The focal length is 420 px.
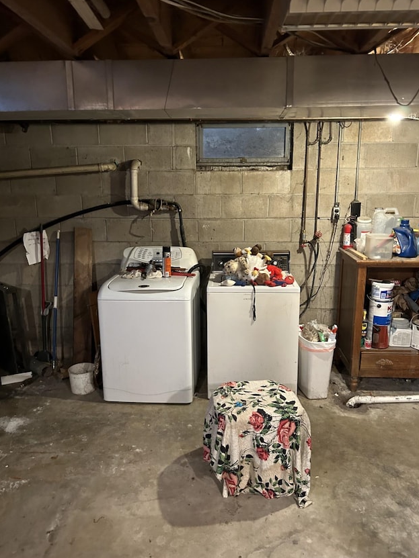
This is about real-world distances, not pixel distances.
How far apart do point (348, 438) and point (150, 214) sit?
210 cm

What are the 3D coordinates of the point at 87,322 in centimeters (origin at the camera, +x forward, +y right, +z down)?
(338, -98, 35)

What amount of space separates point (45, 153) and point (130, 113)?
1042 millimetres

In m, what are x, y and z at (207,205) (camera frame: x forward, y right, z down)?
(3.28, -0.02, -0.58)

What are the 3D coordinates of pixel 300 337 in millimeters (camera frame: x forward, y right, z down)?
(2934, 638, 409)

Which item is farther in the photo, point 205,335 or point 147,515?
point 205,335

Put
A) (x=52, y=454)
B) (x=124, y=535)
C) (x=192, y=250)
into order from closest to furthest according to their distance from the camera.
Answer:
(x=124, y=535) → (x=52, y=454) → (x=192, y=250)

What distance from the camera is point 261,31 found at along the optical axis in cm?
233

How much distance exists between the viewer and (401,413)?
8.88 ft

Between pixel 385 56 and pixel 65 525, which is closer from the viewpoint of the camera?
pixel 65 525

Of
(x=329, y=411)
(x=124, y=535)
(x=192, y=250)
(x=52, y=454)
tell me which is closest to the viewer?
(x=124, y=535)

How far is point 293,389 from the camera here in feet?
9.44

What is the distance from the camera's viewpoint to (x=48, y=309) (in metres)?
3.34

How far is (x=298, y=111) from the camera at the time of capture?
251 cm

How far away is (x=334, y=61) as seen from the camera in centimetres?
235

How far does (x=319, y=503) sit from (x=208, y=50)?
2811mm

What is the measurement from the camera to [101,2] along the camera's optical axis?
1.96 meters

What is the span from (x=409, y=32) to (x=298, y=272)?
1.74 metres

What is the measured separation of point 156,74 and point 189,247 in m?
1.31

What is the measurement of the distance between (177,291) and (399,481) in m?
1.59

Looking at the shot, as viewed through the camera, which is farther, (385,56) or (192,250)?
(192,250)

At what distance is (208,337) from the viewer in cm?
280

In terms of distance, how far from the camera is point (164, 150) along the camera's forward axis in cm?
321
